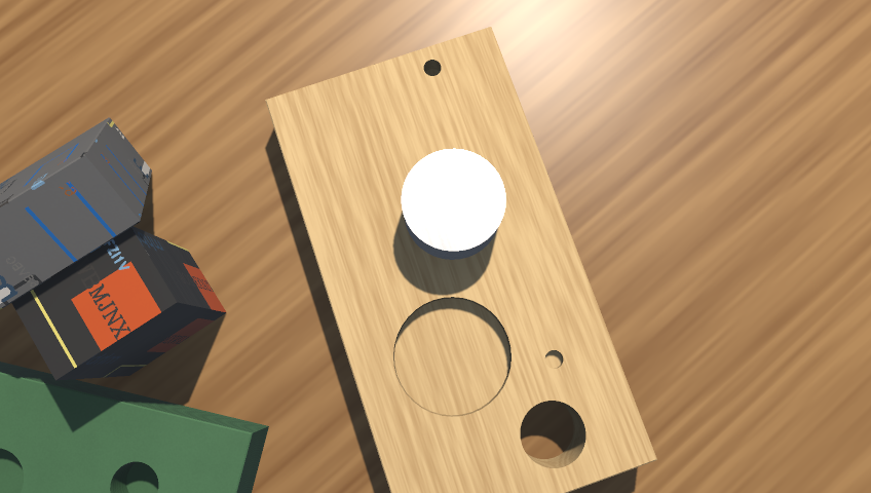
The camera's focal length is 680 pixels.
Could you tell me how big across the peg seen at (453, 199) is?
approx. 4 cm
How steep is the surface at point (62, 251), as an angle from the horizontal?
approx. 35°
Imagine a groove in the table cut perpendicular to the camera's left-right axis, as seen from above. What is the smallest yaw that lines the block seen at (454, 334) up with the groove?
approx. 18°
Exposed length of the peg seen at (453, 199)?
approx. 2 cm
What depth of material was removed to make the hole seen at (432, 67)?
approx. 1 cm
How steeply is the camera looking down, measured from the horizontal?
approx. 81°
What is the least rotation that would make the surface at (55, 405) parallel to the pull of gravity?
approx. 90°
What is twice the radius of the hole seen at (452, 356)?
approx. 5 cm
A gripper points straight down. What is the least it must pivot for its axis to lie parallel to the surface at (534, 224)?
approx. 90°
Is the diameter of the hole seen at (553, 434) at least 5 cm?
no
